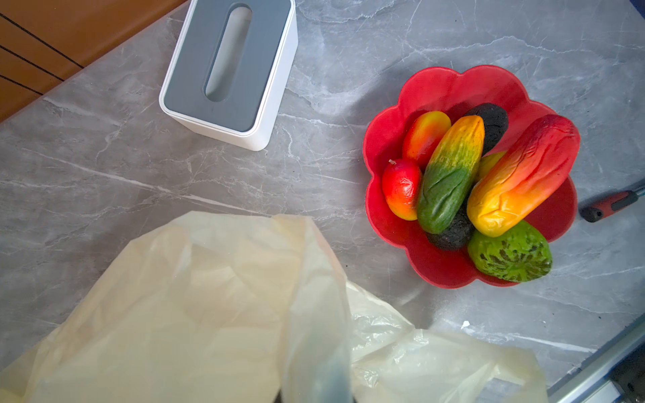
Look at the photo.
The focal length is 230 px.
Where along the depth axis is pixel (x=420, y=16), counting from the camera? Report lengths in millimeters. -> 337 mm.
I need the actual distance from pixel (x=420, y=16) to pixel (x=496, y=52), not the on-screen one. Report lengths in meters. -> 0.122 m.
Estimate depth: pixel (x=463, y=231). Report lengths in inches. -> 10.1 in.
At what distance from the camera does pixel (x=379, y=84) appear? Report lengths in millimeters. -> 329 mm.
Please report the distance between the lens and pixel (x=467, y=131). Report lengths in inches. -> 9.3 in.
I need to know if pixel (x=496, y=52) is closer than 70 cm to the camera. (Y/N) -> Y.
